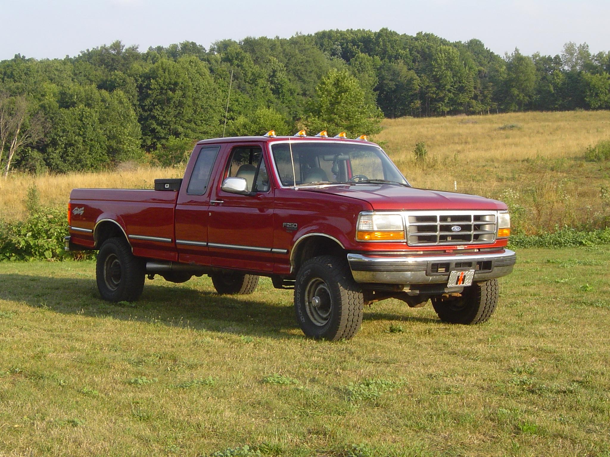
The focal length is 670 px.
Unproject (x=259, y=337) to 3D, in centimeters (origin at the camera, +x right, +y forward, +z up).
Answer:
(-48, 704, -116)

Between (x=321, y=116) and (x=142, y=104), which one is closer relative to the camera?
(x=321, y=116)

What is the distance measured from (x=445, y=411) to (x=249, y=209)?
12.2 feet

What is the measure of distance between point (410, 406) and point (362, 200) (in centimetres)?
232

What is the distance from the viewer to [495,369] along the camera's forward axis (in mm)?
5562

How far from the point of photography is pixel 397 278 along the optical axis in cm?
626

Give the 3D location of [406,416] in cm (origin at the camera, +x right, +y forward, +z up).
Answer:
(67, 442, -125)

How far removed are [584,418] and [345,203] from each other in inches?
117

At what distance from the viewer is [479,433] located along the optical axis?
161 inches

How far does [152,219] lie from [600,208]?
1431 cm

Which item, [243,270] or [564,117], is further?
[564,117]

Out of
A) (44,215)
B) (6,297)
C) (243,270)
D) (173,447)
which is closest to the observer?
(173,447)

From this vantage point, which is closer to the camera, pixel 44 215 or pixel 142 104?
pixel 44 215

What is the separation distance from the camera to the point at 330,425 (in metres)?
4.22

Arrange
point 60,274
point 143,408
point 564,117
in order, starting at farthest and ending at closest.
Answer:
point 564,117 → point 60,274 → point 143,408

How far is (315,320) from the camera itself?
6938 mm

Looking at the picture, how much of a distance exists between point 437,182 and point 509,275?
13367 millimetres

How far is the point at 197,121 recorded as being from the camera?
250 ft

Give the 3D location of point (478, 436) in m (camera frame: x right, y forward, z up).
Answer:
(1.05, 4.04, -1.26)

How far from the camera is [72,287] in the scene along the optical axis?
36.6 ft

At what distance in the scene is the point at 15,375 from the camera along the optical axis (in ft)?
18.1

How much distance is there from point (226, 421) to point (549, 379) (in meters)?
2.59

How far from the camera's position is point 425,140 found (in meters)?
58.7
